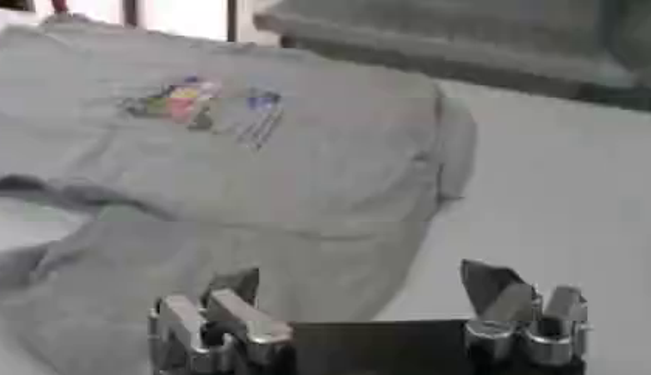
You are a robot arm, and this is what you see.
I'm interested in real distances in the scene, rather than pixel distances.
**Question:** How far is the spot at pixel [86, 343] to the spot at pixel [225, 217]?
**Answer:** Best guess: 0.133m.

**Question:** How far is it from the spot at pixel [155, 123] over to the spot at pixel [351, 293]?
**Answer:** My estimate is 0.284m.

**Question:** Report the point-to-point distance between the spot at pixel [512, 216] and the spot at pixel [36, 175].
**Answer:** They're about 0.351m apart.

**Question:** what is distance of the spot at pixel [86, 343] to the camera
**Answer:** Looks like 0.242m.

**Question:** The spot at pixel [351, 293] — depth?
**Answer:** About 0.291m from the camera.

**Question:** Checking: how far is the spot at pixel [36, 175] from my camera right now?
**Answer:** The depth is 0.382m.

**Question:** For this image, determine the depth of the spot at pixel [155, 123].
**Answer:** Approximately 0.483m.

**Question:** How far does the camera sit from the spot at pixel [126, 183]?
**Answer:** Maybe 0.382m.

